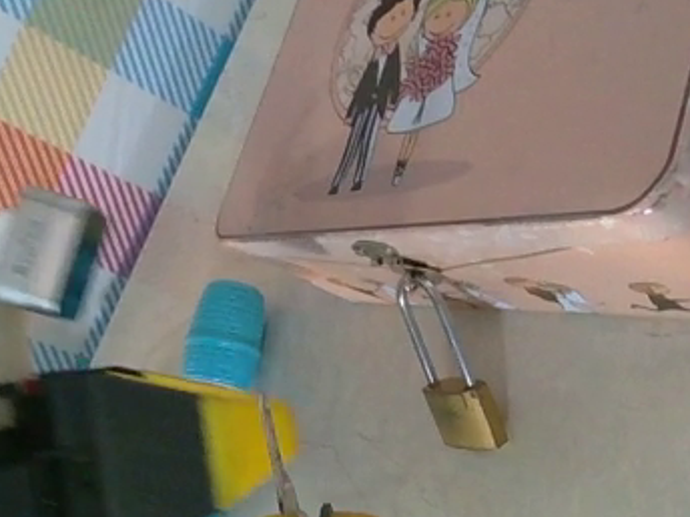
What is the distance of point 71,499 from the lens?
0.223m

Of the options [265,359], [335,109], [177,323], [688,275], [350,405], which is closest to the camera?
[688,275]

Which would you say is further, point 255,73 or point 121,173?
point 121,173

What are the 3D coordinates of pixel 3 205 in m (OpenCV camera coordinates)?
(-0.310, -0.048, 0.697)

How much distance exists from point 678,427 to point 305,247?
0.153 metres

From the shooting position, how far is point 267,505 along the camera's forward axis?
1.348ft

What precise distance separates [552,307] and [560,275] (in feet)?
0.162

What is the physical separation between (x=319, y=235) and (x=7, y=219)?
11.4 centimetres

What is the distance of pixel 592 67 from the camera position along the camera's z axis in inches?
8.98

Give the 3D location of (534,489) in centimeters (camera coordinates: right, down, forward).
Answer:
(6.9, 8.5, 29.1)

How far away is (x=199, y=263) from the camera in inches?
23.23

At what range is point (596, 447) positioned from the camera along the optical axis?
278 millimetres

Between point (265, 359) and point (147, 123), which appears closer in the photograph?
point (265, 359)

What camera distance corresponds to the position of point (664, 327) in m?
0.277

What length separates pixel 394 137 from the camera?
0.294 meters

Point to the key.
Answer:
(281,475)

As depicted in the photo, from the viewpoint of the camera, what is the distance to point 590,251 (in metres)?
0.228

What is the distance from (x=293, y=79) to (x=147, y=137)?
0.420 metres
